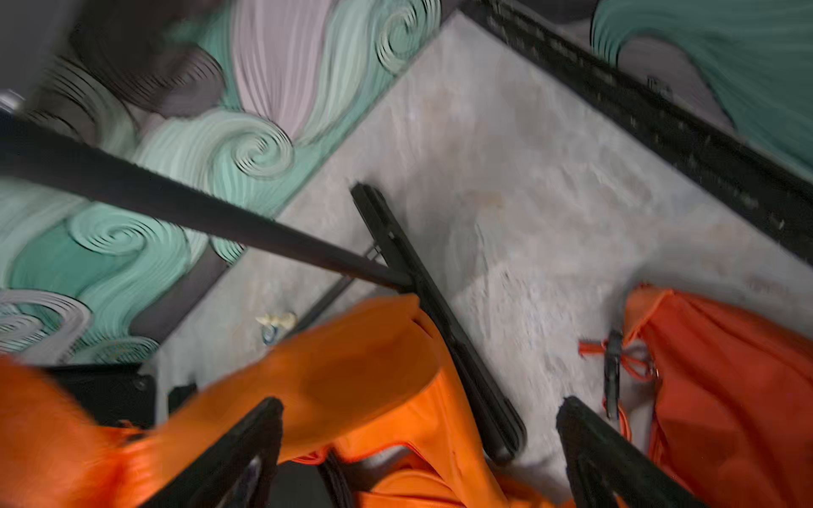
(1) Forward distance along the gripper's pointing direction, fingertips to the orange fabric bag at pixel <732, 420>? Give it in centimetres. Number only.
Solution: 5.9
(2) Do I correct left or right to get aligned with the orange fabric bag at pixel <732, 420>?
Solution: right
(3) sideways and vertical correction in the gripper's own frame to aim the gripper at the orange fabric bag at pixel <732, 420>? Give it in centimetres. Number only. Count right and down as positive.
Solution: (20.8, 8.9)
